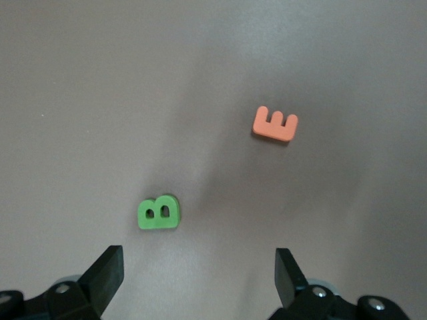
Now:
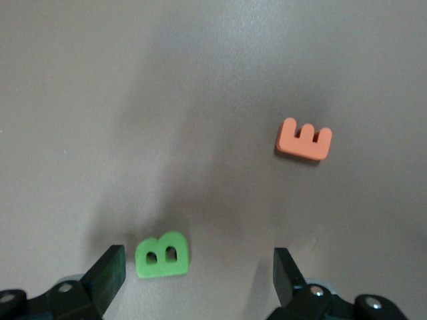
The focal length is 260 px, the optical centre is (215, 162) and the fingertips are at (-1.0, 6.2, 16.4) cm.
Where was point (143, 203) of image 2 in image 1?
[144, 172]
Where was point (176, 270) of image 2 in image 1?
[169, 224]
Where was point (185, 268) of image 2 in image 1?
[175, 223]
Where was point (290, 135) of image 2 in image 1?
[263, 120]
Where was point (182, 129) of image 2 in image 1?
[176, 115]
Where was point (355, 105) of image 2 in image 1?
[322, 97]
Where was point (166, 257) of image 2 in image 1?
[160, 214]
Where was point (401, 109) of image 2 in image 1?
[361, 101]
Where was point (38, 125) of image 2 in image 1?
[68, 110]
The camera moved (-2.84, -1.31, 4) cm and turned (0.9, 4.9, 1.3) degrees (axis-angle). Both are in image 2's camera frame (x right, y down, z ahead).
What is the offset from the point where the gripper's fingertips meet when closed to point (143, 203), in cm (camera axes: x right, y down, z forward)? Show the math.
Same point in image 1: (144, 172)
Lens distortion: small
Without the rotation = (144, 172) rotated by (-0.9, -4.9, -1.3) degrees = (120, 178)
Disparity in y = 178 - 203 = -25 px
Pixels from centre = 178 - 162 = 16 px
Depth = (focal length * move down - pixels from centre * move ahead) / disparity = (260 * (-1.31) - 16 * 4) / (-25) = (-340.6 - 64) / (-25) = -404.6 / (-25) = 16.2 cm
Right of the camera = (x - centre x) * depth / focal length = (143 - 215) * 16.2 / 260 = -4.5 cm
Down from the camera = (y - centre y) * depth / focal length = (203 - 162) * 16.2 / 260 = 2.6 cm
Offset = (right, down, depth) - fingertips = (-4.5, 2.6, 16.2) - (-1.0, 6.2, 16.4) = (-3.5, -3.6, -0.2) cm
If I closed now, would that point be between the fingertips? no
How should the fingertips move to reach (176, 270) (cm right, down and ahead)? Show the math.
Same point in image 1: (169, 224)
Lens distortion: small
Without the rotation = (169, 224) rotated by (-0.9, -4.9, -1.3) degrees = (147, 231)
Disparity in y = 231 - 270 = -39 px
Pixels from centre = 231 - 162 = 69 px
Depth = (focal length * move down - pixels from centre * move ahead) / disparity = (260 * (-1.31) - 69 * 4) / (-39) = (-340.6 - 276) / (-39) = -616.6 / (-39) = 15.8 cm
Right of the camera = (x - centre x) * depth / focal length = (176 - 215) * 15.8 / 260 = -2.4 cm
Down from the camera = (y - centre y) * depth / focal length = (270 - 162) * 15.8 / 260 = 6.6 cm
Offset = (right, down, depth) - fingertips = (-2.4, 6.6, 15.8) - (-1.0, 6.2, 16.4) = (-1.4, 0.4, -0.6) cm
If I closed now, would that point be between the fingertips? yes
